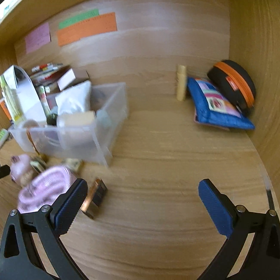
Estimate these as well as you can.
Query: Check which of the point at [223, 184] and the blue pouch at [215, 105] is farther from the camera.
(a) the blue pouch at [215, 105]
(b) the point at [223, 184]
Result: a
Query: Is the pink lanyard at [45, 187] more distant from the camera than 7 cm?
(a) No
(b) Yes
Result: b
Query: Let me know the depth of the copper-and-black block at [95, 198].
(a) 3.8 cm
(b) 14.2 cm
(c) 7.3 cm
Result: b
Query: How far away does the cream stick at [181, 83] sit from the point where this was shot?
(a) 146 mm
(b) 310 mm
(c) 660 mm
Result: b
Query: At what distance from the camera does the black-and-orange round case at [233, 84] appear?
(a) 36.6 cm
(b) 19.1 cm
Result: b
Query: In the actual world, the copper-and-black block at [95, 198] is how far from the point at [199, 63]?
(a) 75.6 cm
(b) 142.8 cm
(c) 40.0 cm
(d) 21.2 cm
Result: c
